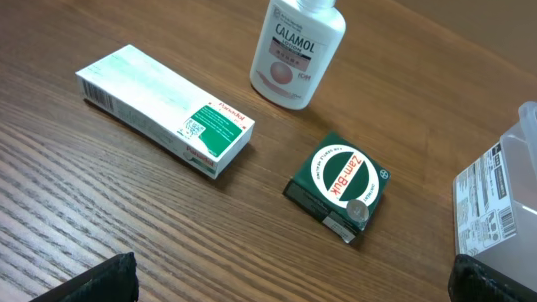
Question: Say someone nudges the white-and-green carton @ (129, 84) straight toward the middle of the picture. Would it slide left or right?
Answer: Right

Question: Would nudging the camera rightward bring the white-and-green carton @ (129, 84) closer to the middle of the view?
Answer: No

